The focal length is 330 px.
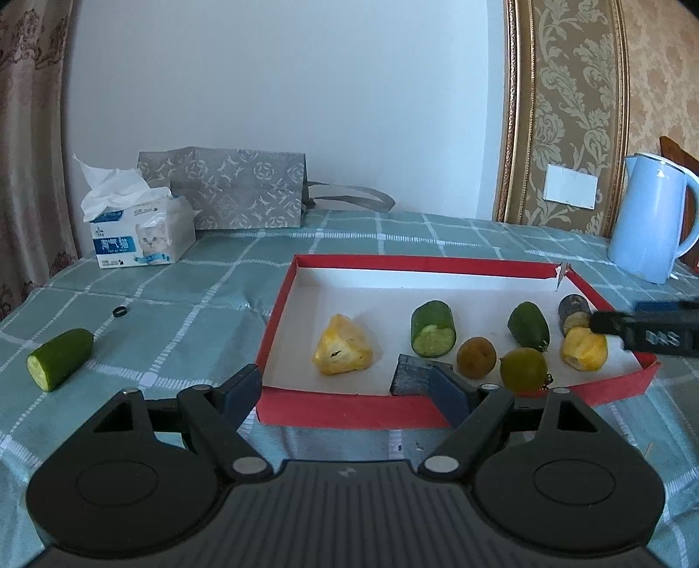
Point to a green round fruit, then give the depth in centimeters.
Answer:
(523, 369), 19.0 centimeters

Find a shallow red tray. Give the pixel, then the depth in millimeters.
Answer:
[350, 411], 168 millimeters

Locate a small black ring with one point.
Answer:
[119, 311]

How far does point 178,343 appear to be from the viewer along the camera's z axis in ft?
0.80

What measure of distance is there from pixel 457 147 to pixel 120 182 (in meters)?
0.70

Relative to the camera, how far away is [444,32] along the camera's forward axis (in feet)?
1.89

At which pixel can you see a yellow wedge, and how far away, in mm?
(343, 352), 208 mm

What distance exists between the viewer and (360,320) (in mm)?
283

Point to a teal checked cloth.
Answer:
(219, 279)

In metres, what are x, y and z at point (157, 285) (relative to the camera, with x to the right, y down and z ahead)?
(-0.216, -0.006, 0.328)

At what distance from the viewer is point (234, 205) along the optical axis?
1.545 ft

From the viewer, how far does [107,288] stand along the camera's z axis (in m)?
0.32

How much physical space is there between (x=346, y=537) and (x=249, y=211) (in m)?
0.49

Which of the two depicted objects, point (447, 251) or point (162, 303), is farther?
point (447, 251)

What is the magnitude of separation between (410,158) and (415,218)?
228 millimetres

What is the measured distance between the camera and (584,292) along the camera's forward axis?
292mm

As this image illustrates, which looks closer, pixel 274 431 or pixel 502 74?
pixel 274 431

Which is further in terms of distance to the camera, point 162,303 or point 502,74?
point 502,74

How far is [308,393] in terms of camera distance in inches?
6.42

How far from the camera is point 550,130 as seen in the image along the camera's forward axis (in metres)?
0.59

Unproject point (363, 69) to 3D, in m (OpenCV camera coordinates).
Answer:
(0.037, -0.513, 0.633)

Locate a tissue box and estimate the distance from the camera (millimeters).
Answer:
(140, 236), 351 millimeters

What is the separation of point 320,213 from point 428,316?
15.55 inches
